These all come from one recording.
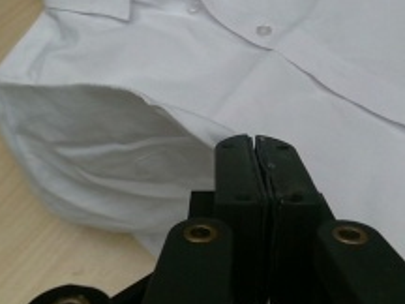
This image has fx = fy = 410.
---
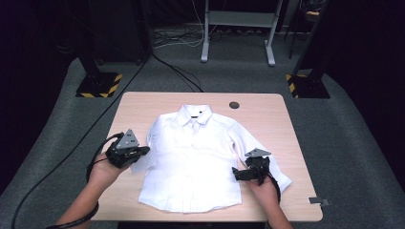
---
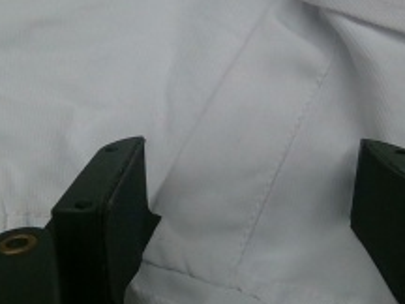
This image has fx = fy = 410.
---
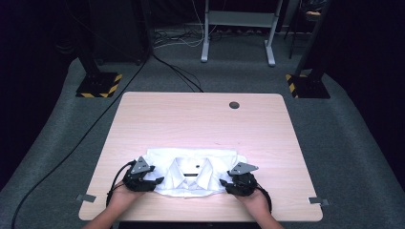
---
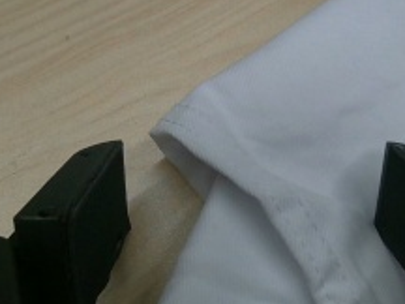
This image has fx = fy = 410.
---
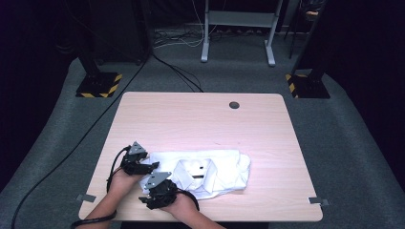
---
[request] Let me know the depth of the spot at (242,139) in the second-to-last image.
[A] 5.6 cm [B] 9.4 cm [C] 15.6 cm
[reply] B
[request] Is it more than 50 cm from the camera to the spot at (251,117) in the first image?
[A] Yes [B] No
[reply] B
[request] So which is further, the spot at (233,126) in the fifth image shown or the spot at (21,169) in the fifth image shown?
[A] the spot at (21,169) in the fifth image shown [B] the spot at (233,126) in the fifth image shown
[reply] A
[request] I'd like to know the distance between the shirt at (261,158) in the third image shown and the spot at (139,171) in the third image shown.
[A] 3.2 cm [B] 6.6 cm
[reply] A
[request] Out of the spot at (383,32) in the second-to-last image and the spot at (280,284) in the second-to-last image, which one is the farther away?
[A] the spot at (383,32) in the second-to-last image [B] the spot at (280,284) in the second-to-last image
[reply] A
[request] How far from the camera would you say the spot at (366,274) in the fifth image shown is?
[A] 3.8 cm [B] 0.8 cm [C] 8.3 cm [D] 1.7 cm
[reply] C
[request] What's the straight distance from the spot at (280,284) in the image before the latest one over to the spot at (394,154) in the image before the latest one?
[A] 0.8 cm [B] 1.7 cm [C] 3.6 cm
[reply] C
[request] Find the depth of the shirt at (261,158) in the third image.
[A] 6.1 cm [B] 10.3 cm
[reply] B
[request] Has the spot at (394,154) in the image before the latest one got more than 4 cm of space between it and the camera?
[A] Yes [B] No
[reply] A
